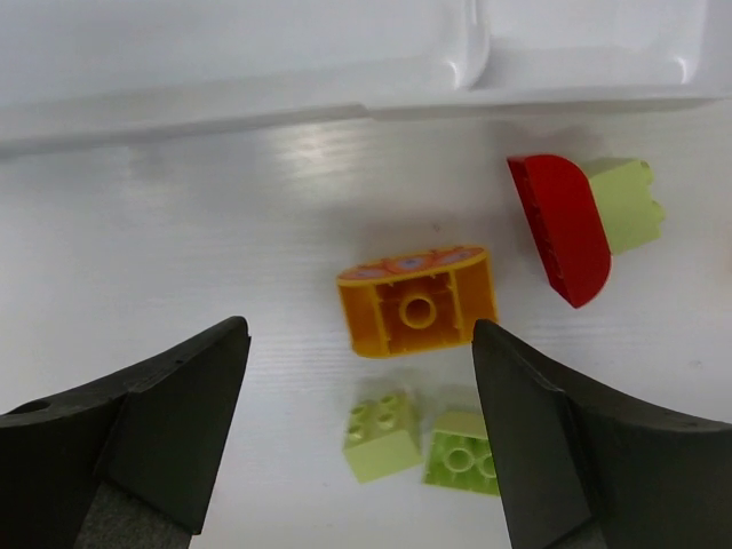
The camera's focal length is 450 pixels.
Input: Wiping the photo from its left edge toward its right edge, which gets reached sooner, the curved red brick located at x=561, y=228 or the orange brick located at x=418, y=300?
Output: the orange brick
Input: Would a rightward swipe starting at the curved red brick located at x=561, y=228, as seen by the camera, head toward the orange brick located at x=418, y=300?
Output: no
